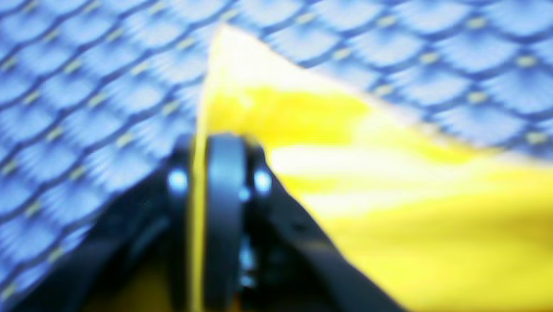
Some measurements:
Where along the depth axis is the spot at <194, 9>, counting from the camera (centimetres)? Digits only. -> 23.2
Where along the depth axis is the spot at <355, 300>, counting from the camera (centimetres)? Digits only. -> 6.8
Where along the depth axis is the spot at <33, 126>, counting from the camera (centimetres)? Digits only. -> 20.6
